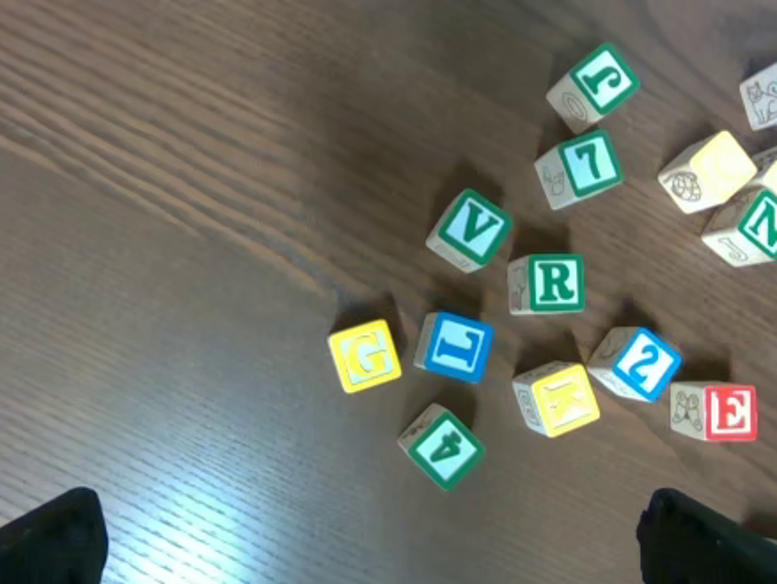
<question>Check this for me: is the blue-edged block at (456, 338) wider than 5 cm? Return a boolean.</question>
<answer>false</answer>
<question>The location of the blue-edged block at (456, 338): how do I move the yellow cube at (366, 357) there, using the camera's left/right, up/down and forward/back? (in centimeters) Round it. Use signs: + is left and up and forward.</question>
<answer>[-5, 1, 0]</answer>
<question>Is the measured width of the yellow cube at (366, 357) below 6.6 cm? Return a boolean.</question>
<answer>true</answer>
